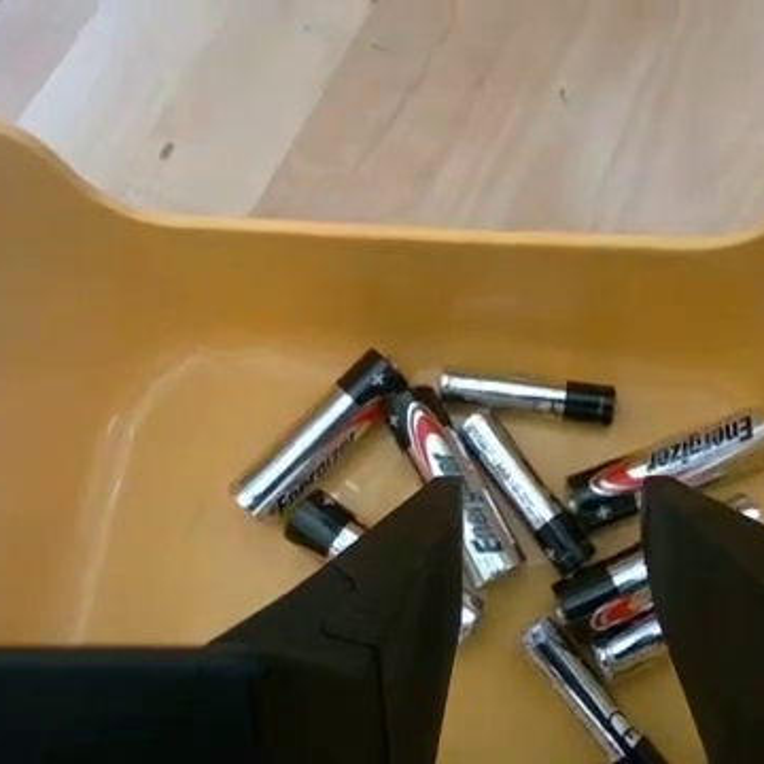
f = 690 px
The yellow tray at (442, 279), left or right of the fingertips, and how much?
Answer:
0.021 meters left.
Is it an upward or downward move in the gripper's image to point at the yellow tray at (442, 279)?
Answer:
Up.
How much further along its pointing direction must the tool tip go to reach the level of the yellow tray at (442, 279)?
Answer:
~0.058 meters.
